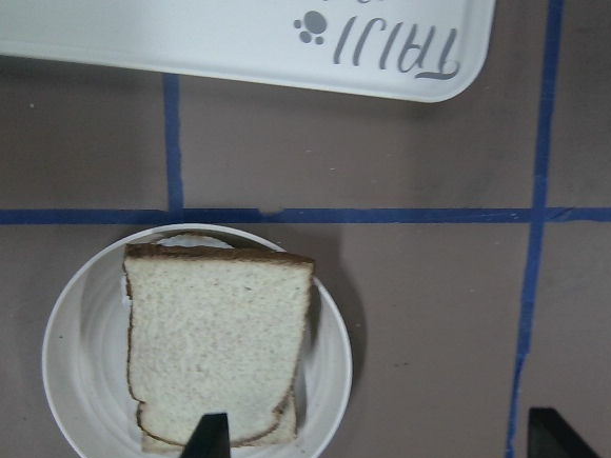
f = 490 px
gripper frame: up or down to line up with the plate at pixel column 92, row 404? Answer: down
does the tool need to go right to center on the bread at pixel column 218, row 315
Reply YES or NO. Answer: NO
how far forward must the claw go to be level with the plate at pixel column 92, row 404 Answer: 17.2 cm
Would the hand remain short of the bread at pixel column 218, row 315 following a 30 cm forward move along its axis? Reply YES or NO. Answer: NO
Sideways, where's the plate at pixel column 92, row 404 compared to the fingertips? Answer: left by 18.4 cm
